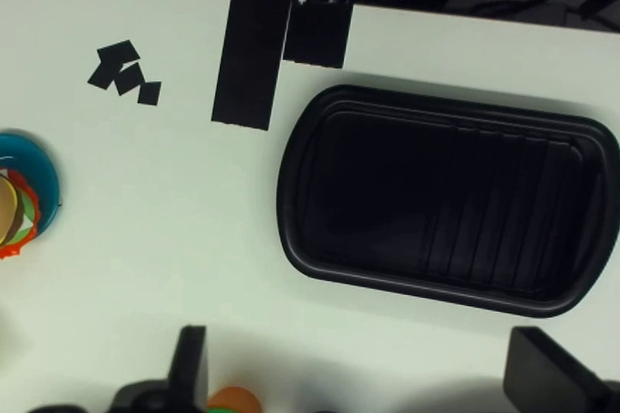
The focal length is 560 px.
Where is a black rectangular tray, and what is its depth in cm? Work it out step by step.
Pixel: (451, 198)
Edge pixels: (279, 179), (619, 225)
Span in the image = √((619 − 279)² + (225 − 179)²) = 343 px
True span ≈ 25.0 cm
Distance from the camera = focal length × true span / span in the image = 560 × 25.0 / 343 = 40.8 cm
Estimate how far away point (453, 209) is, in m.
0.45
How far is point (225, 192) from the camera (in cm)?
47.5
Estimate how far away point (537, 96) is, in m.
0.42
